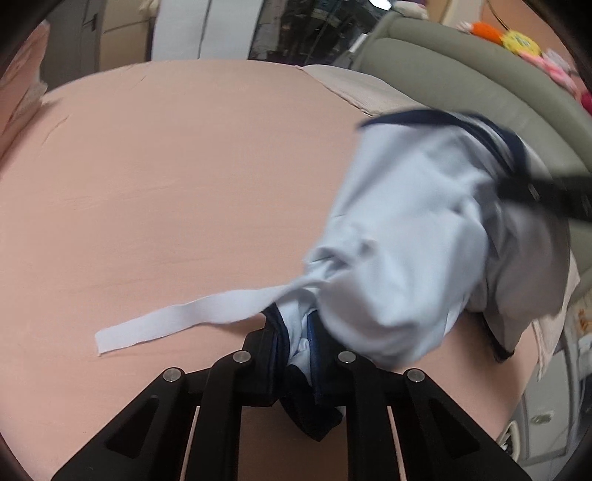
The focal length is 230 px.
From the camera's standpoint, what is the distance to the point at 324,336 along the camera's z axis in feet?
0.270

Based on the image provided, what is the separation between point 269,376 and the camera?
0.213 ft

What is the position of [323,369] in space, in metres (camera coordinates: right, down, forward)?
(0.010, 0.038, 0.067)

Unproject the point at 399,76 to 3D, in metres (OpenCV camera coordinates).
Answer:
(0.467, -0.781, 0.701)

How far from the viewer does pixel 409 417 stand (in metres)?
0.048

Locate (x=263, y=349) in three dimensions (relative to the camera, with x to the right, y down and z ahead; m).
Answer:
(-0.010, 0.034, 0.075)

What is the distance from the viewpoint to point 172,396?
49mm

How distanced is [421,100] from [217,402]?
1026 millimetres

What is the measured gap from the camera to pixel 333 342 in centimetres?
8.0

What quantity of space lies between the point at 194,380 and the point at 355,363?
53 mm

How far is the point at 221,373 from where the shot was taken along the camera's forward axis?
2.39 inches

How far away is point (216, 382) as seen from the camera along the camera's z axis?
5.7 centimetres

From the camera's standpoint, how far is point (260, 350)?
0.075m

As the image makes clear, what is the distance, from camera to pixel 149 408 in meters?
0.045
